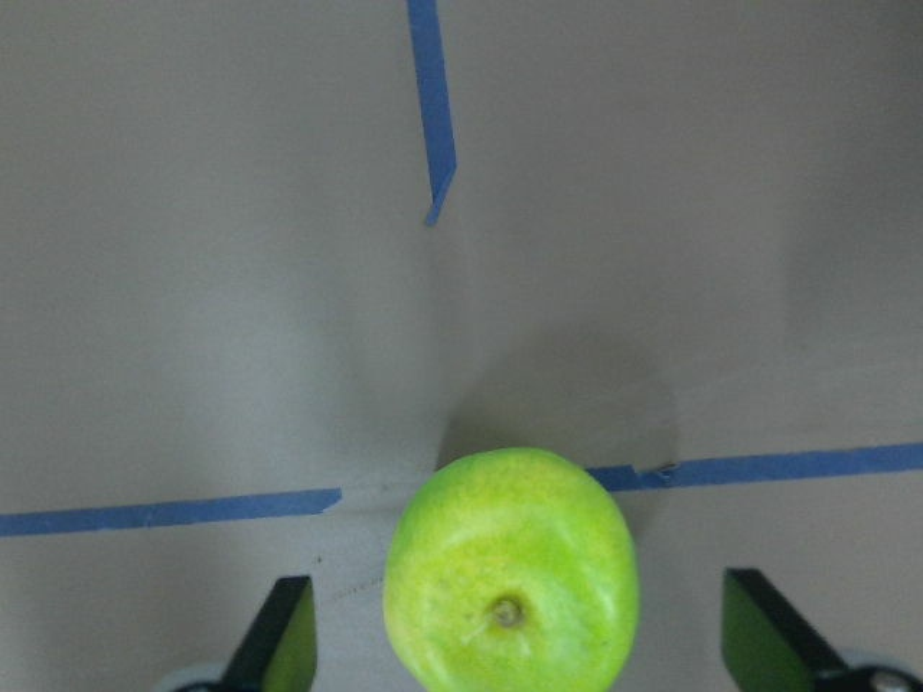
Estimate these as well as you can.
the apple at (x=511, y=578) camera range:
19cm
